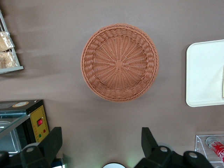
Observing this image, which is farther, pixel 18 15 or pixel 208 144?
pixel 208 144

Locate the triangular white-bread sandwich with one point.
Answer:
(222,82)

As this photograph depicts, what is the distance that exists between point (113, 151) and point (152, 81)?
1.336 ft

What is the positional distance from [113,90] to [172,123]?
12.35 inches

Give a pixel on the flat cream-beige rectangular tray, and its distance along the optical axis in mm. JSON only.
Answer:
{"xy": [204, 75], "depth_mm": 553}

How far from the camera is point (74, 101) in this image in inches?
24.38

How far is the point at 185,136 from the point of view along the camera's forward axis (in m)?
0.630

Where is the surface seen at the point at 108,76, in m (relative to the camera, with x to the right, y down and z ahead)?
(-0.021, -0.039, 0.568)

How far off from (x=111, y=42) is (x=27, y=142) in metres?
0.514

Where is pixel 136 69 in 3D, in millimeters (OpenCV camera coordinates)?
(98, -68, 553)

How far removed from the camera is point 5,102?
618 millimetres

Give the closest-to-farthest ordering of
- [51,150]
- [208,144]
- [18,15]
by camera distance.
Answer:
[51,150] < [18,15] < [208,144]

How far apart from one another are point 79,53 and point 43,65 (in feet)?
0.569

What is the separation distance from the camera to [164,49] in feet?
1.769

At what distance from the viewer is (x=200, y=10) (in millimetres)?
498

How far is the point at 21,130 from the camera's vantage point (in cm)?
52.0

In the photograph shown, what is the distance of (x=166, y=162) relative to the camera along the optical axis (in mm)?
91

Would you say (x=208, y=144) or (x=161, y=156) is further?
(x=208, y=144)

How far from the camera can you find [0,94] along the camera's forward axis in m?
0.634
